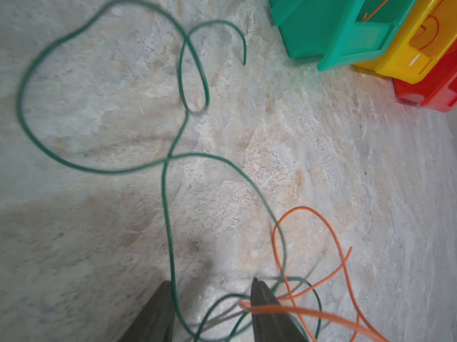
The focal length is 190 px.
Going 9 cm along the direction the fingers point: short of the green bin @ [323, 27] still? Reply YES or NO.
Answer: YES
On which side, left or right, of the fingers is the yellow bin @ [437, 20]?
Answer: right
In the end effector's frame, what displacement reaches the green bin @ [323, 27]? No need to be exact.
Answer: right: 8 cm; up: 12 cm; forward: 11 cm
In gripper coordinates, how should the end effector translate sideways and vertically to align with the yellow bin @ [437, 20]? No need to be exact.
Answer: right: 27 cm; up: 14 cm
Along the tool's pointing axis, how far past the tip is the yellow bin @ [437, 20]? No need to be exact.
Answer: about 22 cm
